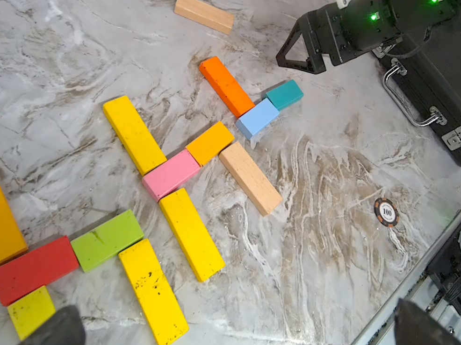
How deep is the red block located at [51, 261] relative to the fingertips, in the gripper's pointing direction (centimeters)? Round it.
14 cm.
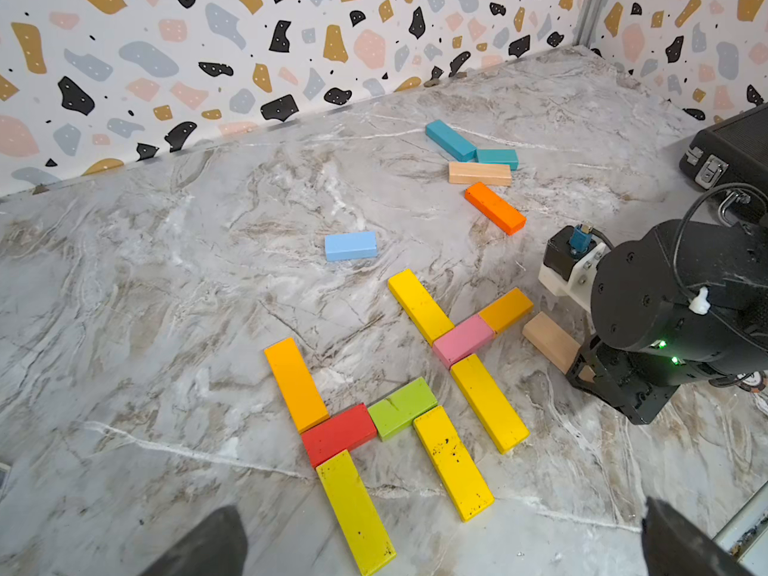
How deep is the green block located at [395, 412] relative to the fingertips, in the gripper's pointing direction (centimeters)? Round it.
22 cm.
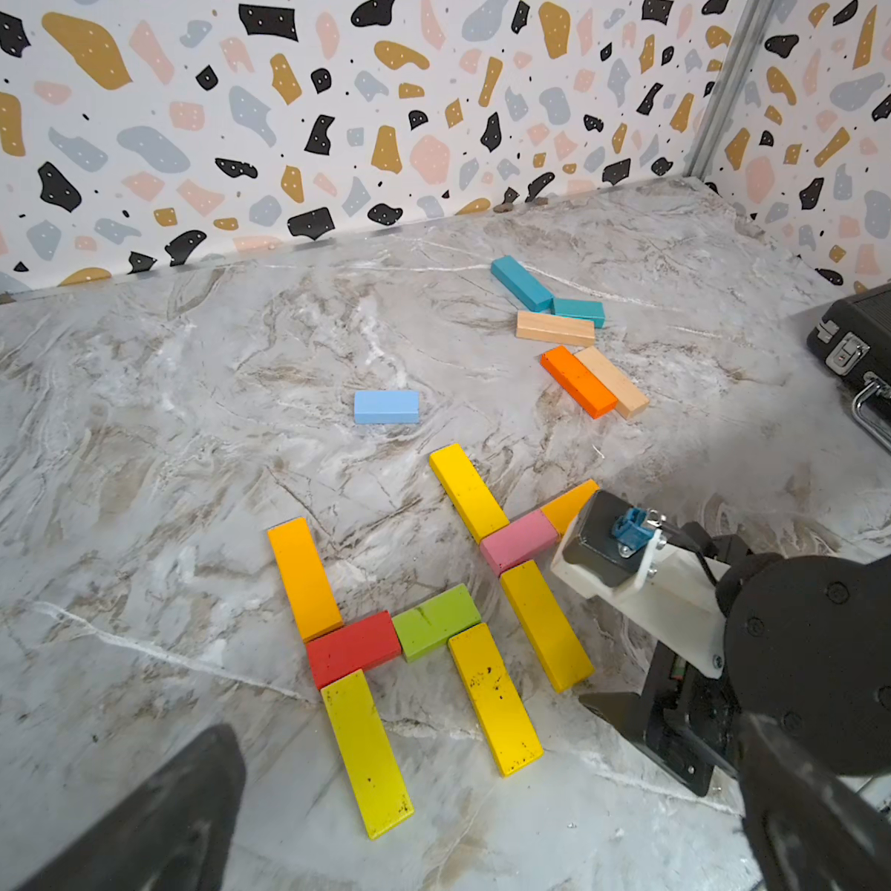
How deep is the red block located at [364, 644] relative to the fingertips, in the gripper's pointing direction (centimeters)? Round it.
19 cm.
